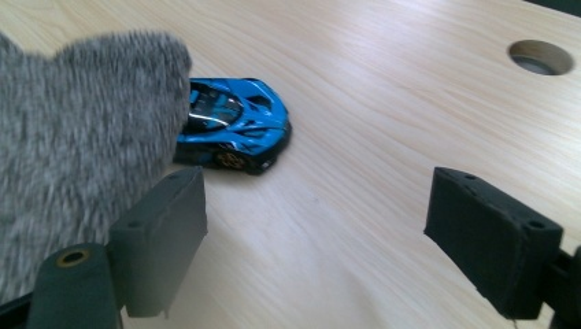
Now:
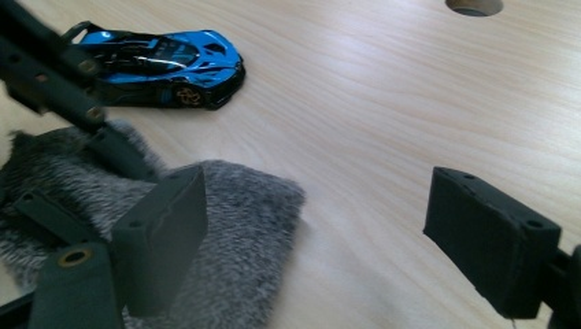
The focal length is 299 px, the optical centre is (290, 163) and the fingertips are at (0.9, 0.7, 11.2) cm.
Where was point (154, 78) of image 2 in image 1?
[193, 139]
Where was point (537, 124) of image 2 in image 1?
out of view
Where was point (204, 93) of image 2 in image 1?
[250, 160]
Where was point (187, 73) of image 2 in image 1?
[230, 134]
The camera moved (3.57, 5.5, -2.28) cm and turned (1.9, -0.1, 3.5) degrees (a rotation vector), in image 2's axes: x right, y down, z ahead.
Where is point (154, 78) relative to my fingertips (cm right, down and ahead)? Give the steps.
Same point in image 1: (193, 139)
Lens distortion: small
Corrected for the turn = (193, 139) rotated by (-1.9, 0.1, -3.5) degrees = (193, 155)
Parallax in y = 155 - 78 = 77 px
Pixels from centre = 155 - 163 = -8 px
Depth = (focal length * move down - pixels from centre * move ahead) / parallax = (299 * 5.5 - (-8) * (-2.28)) / 77 = (1644.5 - 18.24) / 77 = 1626.26 / 77 = 21.1 cm
Right of the camera = (x - centre x) * depth / focal length = (154 - 290) * 21.1 / 299 = -9.6 cm
Down from the camera = (y - centre y) * depth / focal length = (78 - 163) * 21.1 / 299 = -6.0 cm
From the fingertips = (right, down, depth) - fingertips = (-9.6, -6.0, 21.1) - (0.9, 0.7, 11.2) = (-10.5, -6.7, 9.9) cm
If I closed now, would that point be between the fingertips? no
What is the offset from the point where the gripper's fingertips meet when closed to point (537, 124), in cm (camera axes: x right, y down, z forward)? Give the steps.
Same point in image 1: out of view, so can't triangulate
Depth ≈ 19.2 cm
Right of the camera ≈ 16.1 cm
Down from the camera ≈ -2.6 cm
From the fingertips = (right, down, depth) - fingertips = (16.1, -2.6, 19.2) - (0.9, 0.7, 11.2) = (15.2, -3.3, 8.0) cm
If I closed now, would that point be between the fingertips? no
